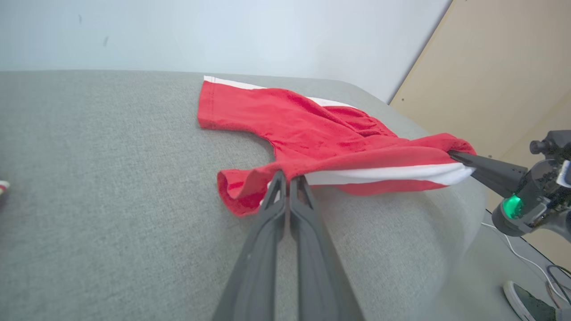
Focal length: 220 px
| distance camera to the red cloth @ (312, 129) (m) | 0.292 |
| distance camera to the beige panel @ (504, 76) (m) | 0.748 |
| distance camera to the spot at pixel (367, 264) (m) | 0.212 |
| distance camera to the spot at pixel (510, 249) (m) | 0.775 |
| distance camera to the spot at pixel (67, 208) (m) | 0.147 |
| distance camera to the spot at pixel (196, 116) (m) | 0.263 |
